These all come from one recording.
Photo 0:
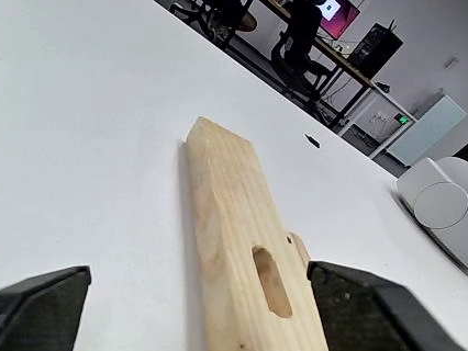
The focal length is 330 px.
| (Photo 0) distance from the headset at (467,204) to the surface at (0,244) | 48 cm |
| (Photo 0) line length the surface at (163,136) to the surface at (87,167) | 7 cm |
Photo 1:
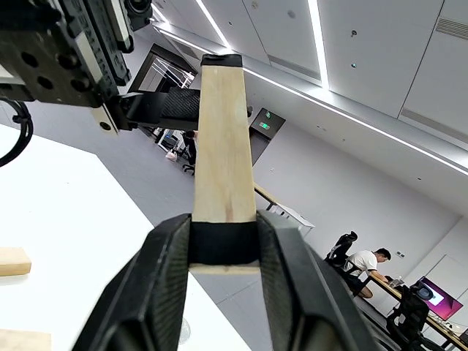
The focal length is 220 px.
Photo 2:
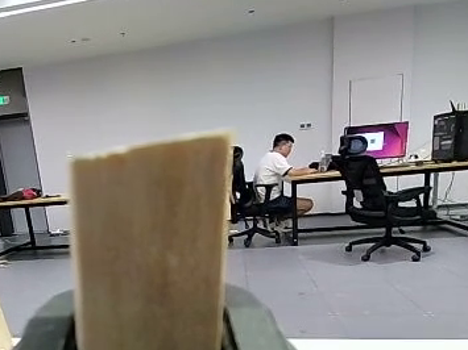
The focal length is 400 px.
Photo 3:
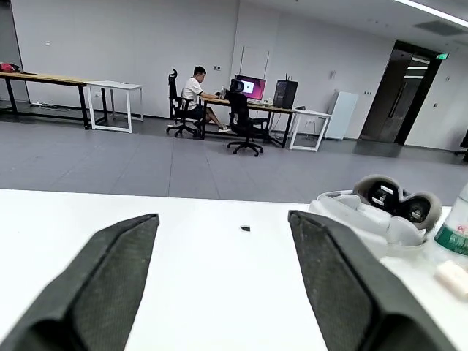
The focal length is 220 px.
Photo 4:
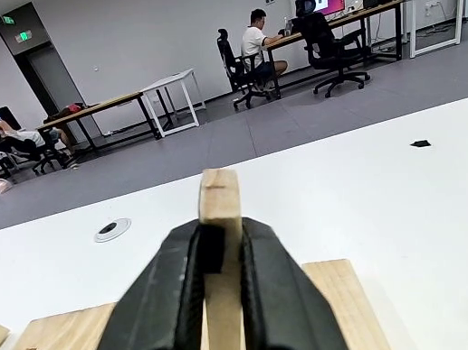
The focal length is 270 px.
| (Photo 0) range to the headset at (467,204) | 42 cm |
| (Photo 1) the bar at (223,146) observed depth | 13 cm |
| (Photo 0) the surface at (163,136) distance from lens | 22 cm |
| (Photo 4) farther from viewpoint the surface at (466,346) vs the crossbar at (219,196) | the surface at (466,346) |
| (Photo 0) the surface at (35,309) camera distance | 6 cm |
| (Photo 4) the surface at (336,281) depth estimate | 21 cm |
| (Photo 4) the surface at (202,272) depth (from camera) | 8 cm |
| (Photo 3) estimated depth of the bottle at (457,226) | 37 cm |
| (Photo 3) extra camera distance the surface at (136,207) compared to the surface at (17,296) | 17 cm |
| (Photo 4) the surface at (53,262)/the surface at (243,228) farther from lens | the surface at (53,262) |
